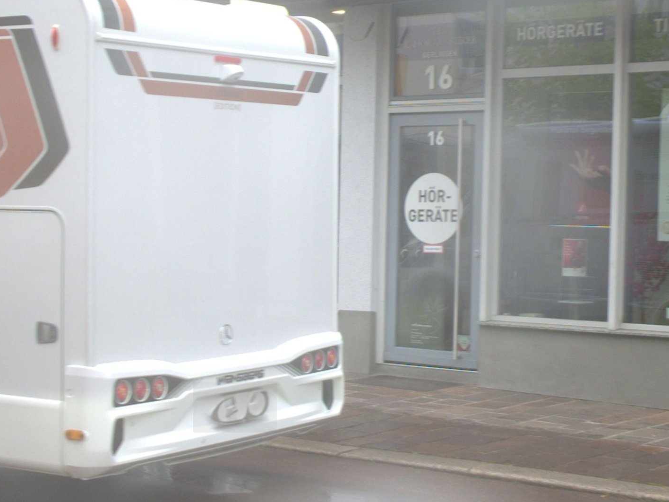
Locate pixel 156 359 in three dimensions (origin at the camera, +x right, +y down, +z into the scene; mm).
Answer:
(-813, 493, 7404)

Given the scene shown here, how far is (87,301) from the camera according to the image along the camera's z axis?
7.50 metres

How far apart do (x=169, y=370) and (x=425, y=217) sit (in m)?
6.65

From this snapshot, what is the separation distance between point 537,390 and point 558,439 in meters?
2.03

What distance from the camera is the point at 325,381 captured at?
8.46 meters

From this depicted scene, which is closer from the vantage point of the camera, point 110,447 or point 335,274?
point 110,447

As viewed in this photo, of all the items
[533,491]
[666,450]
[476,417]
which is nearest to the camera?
[533,491]

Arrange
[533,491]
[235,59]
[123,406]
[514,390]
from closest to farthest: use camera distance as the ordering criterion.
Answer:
[123,406]
[235,59]
[533,491]
[514,390]

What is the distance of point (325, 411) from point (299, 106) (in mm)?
1599

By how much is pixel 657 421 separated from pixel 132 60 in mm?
6029

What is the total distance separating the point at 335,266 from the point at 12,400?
1924 mm

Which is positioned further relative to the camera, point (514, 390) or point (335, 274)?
point (514, 390)

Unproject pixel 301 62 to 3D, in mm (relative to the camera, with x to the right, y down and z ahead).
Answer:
(-170, -968, 8357)

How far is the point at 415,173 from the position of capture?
1394 centimetres

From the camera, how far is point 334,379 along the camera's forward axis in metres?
8.55

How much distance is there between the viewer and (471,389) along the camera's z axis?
13.4 meters

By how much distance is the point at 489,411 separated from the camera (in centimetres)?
1227

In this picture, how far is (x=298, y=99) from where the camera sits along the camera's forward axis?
329 inches

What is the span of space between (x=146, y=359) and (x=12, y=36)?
5.46ft

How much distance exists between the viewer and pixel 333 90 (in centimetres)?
860

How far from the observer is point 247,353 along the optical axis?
796 centimetres

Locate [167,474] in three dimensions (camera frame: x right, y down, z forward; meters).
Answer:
(-0.76, 1.01, 7.36)

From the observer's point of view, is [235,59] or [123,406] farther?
[235,59]
